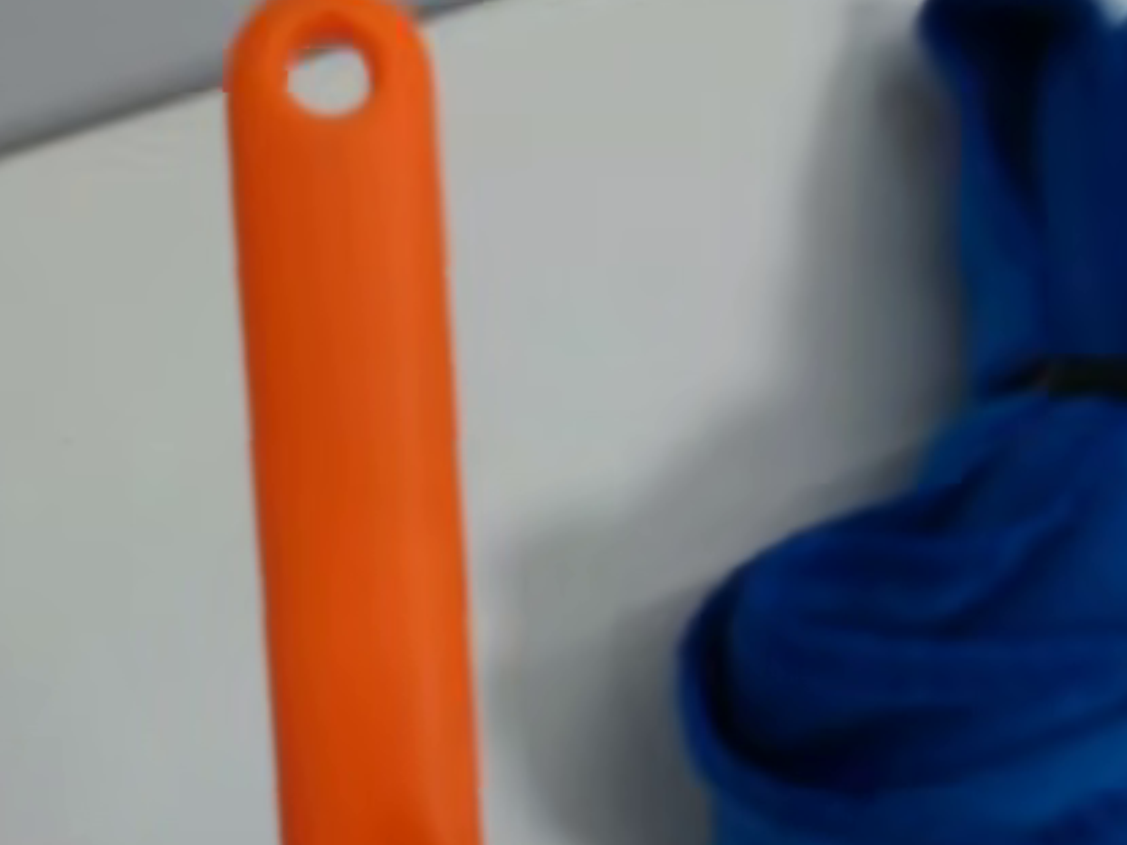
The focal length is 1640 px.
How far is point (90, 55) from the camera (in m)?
0.211
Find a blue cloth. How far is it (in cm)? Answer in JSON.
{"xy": [954, 694], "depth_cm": 18.0}
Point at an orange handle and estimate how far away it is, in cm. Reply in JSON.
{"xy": [338, 196], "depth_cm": 10.0}
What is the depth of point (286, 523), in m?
0.102
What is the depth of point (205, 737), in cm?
20.6
